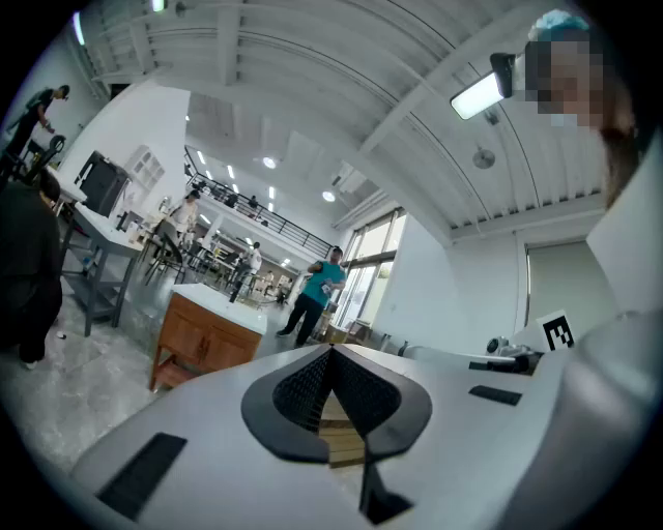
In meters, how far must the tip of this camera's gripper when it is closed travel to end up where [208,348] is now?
1.00

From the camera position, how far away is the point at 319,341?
2979 mm

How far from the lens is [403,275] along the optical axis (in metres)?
2.88

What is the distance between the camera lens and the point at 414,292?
246.9 centimetres

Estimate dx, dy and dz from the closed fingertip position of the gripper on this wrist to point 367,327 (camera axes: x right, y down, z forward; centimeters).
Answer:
(68.5, 109.1, 268.1)

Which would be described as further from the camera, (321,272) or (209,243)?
(209,243)

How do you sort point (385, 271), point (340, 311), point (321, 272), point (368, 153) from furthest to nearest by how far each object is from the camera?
point (340, 311)
point (385, 271)
point (321, 272)
point (368, 153)

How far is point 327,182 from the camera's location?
6013mm

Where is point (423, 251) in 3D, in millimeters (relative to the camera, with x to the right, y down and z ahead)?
(1746, -305, 2681)

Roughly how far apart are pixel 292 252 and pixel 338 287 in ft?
16.70

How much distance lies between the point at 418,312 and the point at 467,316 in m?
0.79

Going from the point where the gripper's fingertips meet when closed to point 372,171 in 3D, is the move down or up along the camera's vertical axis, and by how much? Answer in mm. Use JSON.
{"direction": "up", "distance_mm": 1178}

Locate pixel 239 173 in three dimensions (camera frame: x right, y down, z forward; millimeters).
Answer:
(-4290, -4456, 6126)

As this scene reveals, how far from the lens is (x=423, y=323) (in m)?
2.06

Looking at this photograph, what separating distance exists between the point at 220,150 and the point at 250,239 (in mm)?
4283

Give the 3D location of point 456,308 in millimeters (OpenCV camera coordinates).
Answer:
(1677, 560, 1713)

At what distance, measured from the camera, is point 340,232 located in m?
7.75

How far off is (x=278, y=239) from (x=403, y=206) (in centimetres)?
574.5

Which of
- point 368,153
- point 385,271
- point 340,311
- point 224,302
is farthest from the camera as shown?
point 340,311

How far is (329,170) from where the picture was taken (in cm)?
534.0

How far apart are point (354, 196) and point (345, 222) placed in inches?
49.59

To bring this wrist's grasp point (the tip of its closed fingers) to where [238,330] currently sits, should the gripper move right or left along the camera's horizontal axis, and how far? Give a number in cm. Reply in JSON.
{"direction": "left", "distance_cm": 52.4}

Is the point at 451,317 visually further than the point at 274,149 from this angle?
No

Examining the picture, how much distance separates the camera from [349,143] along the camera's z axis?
1.48m

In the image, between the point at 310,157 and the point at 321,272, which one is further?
the point at 310,157

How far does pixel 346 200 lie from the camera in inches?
245.42

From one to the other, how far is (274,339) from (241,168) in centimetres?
691.8
